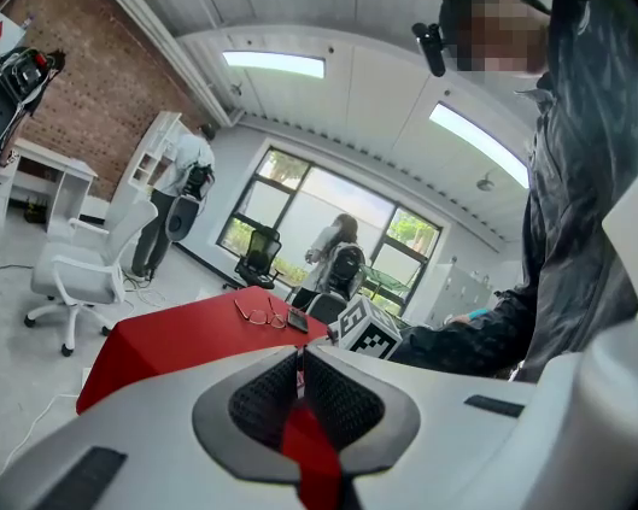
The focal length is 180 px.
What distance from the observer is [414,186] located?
2.698 m

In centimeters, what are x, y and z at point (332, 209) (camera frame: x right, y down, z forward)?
(23.8, -80.2, 314.6)

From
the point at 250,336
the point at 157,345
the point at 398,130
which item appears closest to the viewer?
the point at 157,345

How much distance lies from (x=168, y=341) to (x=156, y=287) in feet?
6.280

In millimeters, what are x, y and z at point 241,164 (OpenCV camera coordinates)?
(-1392, -1673, 2961)

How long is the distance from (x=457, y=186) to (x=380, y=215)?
1.306 metres

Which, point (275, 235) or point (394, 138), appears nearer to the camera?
point (394, 138)

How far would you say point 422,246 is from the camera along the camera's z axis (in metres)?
3.035

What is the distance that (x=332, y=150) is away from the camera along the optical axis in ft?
9.121

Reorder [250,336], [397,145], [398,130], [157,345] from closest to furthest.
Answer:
[157,345] < [250,336] < [398,130] < [397,145]

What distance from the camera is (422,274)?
117.31 inches

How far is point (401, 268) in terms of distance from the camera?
120.31 inches

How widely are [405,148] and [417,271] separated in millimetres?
1996

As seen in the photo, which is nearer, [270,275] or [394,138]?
[394,138]

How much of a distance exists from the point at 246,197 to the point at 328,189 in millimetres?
1563

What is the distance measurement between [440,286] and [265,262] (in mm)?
2569

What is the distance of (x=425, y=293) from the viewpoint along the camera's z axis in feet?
8.613

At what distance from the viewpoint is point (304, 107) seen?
2242mm

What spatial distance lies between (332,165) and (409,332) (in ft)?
10.488

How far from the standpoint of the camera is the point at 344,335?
24.5 centimetres

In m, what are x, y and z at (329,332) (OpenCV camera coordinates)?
(0.019, 0.126, 0.285)

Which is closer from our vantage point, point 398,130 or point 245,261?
point 398,130

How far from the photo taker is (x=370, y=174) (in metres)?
2.813
